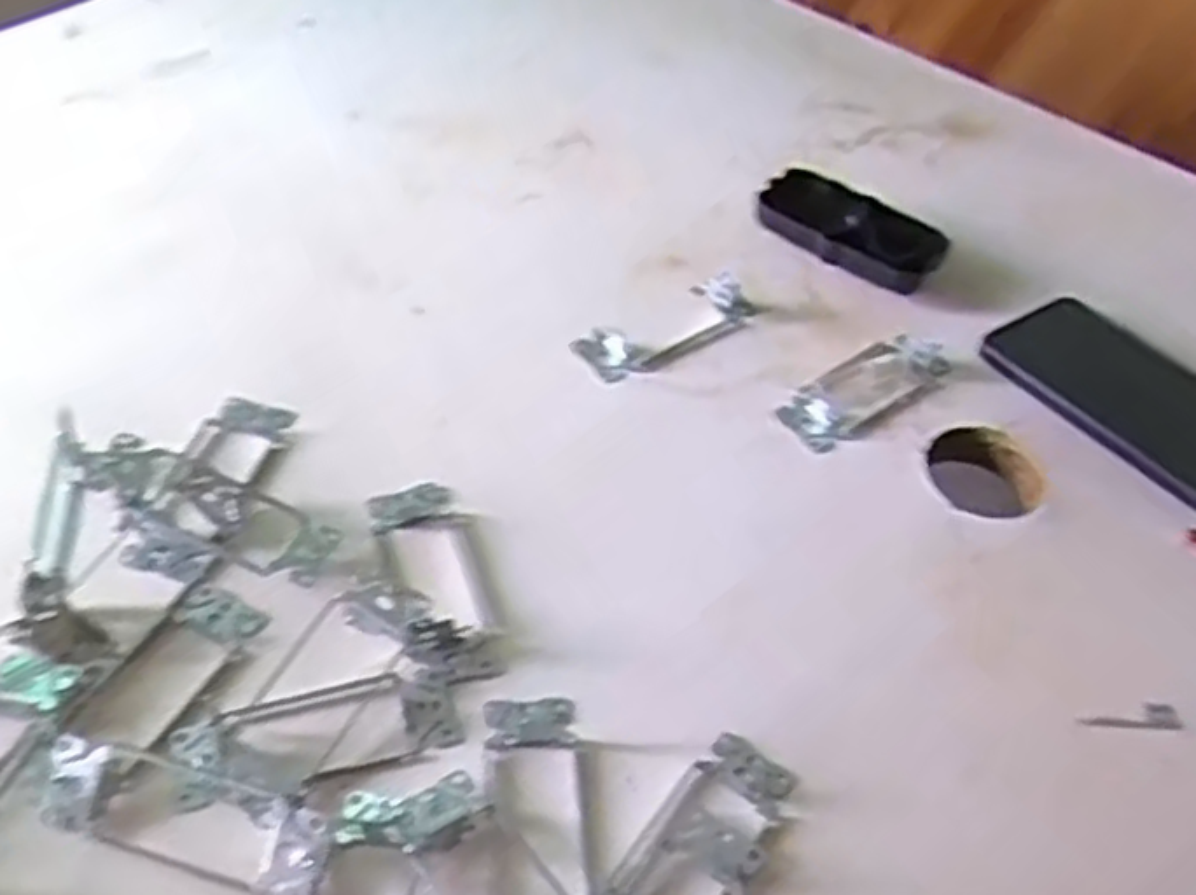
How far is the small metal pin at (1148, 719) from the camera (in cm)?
45.1
